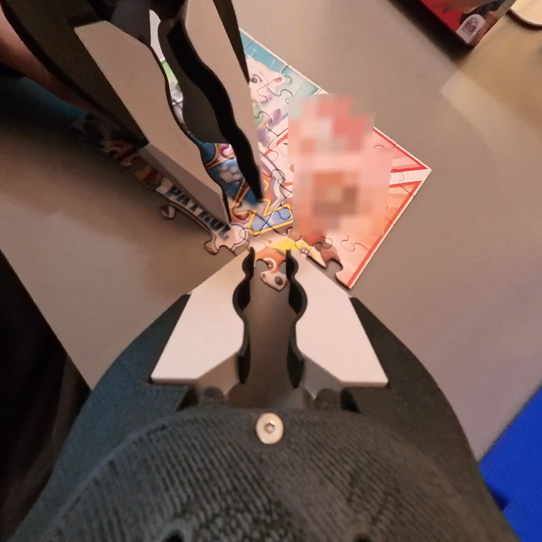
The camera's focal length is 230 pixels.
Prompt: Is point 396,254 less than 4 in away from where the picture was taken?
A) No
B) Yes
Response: A

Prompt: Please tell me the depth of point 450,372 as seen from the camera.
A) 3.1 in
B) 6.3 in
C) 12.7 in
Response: B

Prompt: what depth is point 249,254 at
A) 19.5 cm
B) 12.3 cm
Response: B

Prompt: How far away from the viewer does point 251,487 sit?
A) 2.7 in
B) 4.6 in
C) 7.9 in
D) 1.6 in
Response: D

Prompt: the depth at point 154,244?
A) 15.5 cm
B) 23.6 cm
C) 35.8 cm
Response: A

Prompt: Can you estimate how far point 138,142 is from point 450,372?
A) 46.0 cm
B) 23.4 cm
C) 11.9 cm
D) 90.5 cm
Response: B

